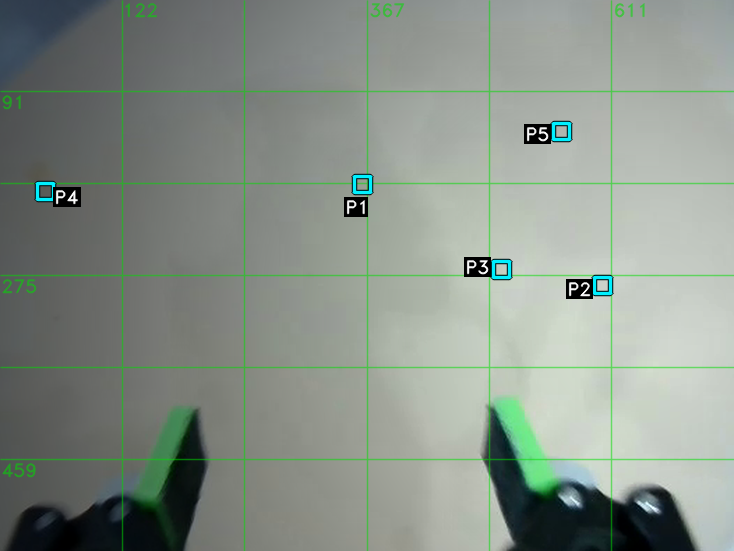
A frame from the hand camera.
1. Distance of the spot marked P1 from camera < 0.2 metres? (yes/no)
no
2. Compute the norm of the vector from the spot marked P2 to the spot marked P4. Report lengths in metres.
0.370 metres
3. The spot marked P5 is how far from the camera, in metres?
0.288 metres
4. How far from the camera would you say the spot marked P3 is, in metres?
0.283 metres
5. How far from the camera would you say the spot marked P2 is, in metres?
0.280 metres
